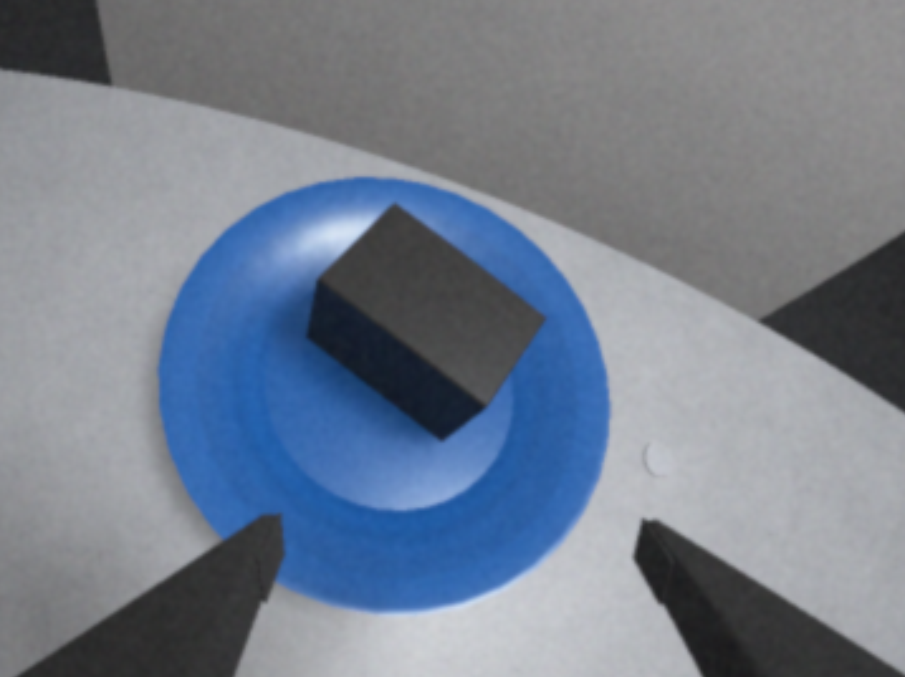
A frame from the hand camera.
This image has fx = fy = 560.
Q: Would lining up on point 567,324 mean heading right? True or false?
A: true
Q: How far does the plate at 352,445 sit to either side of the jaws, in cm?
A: Around 3.5 centimeters to the left.
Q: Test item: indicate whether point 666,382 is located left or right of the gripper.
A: Pretty sure it's right.
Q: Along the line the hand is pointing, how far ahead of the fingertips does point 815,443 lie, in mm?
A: Close to 186 millimeters.
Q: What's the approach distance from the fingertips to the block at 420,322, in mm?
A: Around 94 millimeters forward.
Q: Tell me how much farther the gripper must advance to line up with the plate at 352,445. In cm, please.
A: Looks like 11.2 centimeters.
